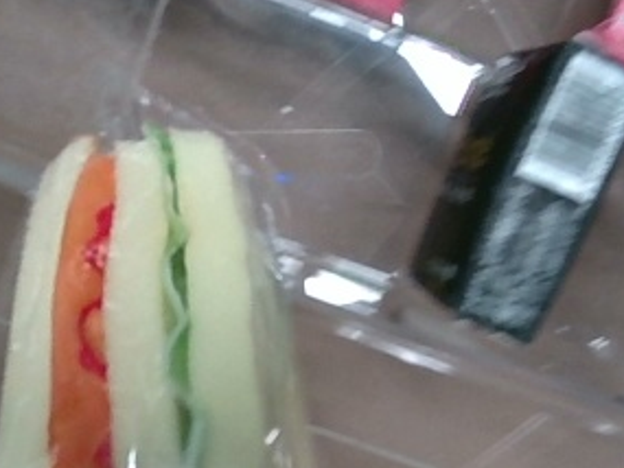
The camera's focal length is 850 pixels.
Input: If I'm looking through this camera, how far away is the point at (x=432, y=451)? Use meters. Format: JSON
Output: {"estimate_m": 0.360}
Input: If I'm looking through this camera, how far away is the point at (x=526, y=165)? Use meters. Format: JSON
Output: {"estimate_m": 0.209}
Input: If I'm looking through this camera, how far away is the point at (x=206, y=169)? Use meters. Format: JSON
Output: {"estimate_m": 0.167}
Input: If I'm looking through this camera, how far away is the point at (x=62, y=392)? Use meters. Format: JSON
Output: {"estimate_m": 0.139}
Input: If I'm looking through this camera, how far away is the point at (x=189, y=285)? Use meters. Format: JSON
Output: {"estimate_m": 0.150}
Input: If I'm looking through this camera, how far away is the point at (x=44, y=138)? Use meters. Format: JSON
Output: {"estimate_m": 0.344}
